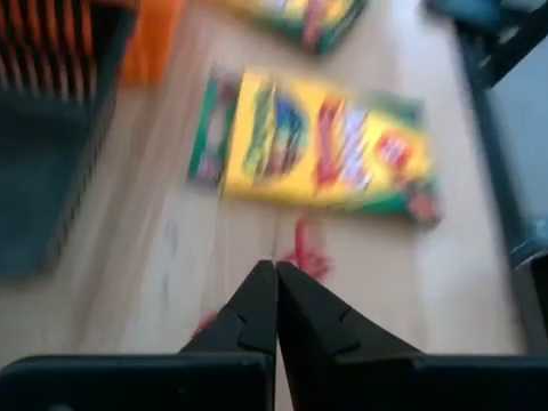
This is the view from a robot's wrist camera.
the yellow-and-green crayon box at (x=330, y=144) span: 10 cm
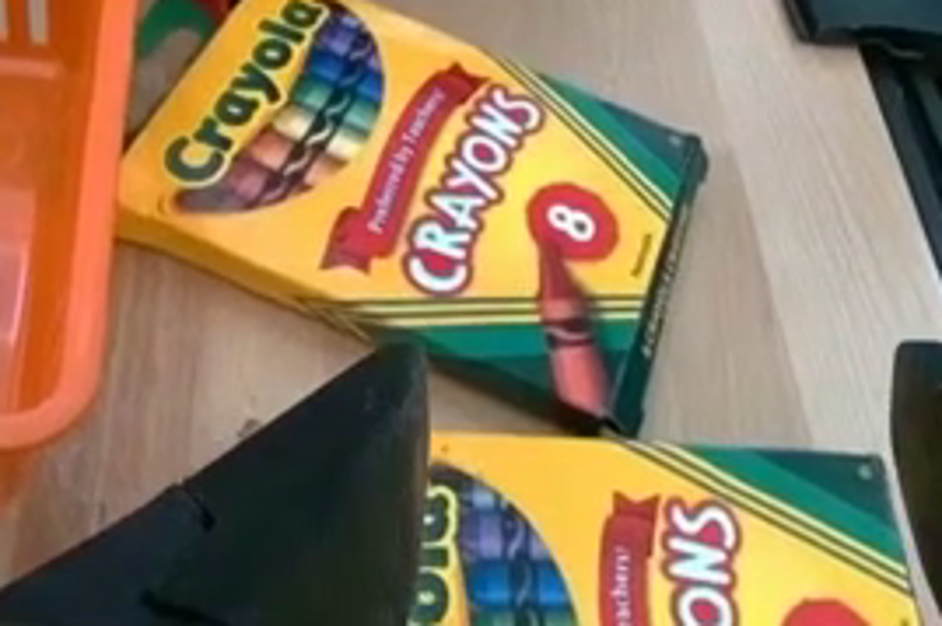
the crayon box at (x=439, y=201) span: 10 cm
